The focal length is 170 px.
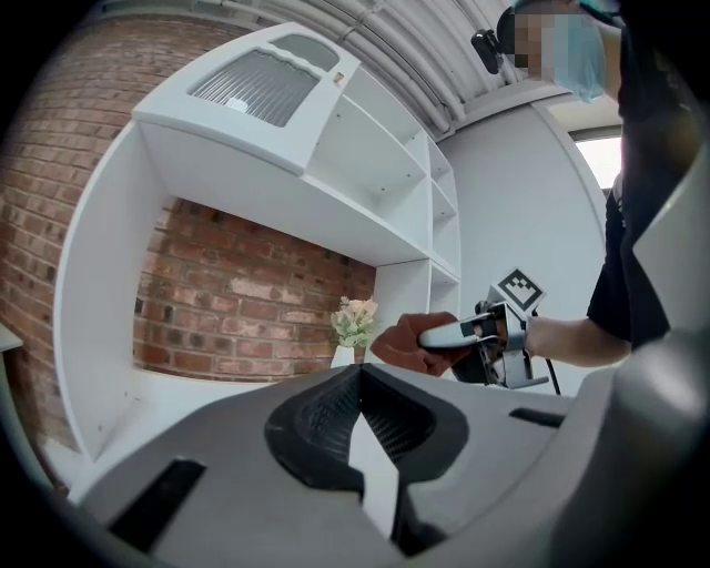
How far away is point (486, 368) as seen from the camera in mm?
193

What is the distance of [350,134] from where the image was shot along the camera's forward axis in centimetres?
41.8

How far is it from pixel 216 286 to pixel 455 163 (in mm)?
1716

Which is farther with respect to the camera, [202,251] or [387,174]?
[387,174]

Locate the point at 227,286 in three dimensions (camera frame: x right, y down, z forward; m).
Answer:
(-0.362, 0.012, 0.405)

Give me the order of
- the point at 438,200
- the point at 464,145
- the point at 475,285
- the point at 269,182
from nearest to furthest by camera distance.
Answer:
the point at 269,182, the point at 438,200, the point at 475,285, the point at 464,145

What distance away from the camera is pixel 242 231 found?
1.413ft

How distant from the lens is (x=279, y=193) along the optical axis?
0.275 meters

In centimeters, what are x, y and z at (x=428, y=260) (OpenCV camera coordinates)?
(21.9, -6.8, 48.8)

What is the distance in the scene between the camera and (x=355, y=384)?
0.314 ft

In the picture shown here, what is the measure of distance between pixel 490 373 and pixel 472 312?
85.0cm

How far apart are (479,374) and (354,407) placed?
0.225 meters

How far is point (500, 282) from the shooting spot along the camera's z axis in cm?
19.4

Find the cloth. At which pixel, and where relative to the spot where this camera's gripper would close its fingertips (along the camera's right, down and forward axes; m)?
(405, 342), offset (0.056, 0.025, 0.099)

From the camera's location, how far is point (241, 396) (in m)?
0.060

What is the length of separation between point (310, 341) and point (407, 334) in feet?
1.420

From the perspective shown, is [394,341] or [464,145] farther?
[464,145]

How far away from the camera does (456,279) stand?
24.70 inches
